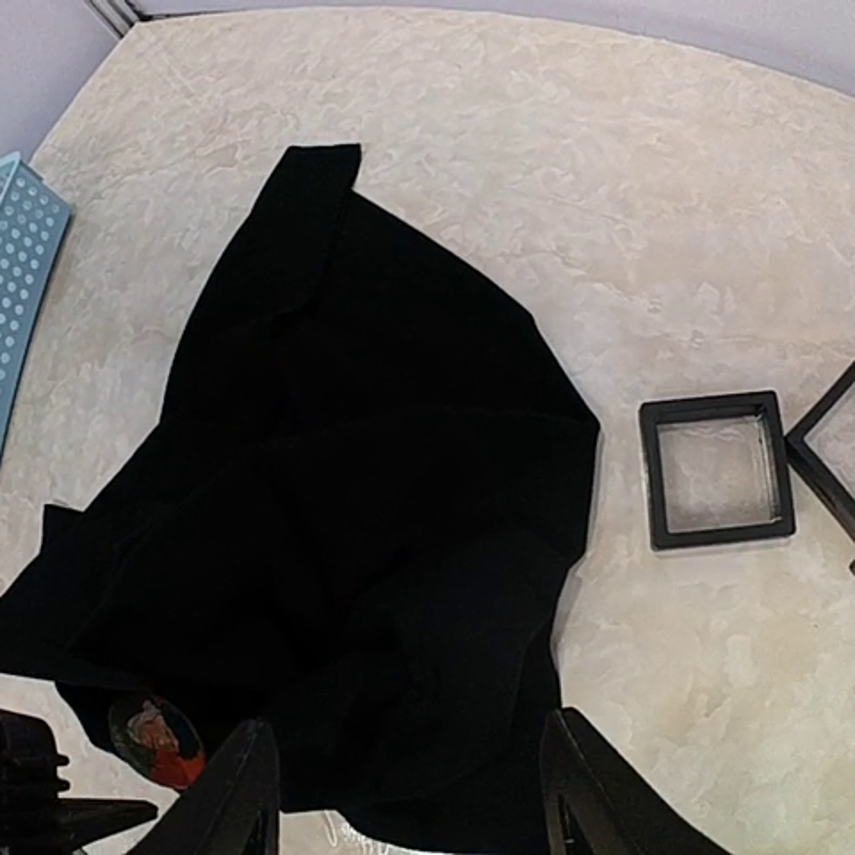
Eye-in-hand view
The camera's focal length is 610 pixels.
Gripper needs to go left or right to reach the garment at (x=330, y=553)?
left
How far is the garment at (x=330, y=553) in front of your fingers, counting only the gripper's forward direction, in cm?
15.4 cm
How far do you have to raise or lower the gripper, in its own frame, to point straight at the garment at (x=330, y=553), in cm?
down 7.3 cm
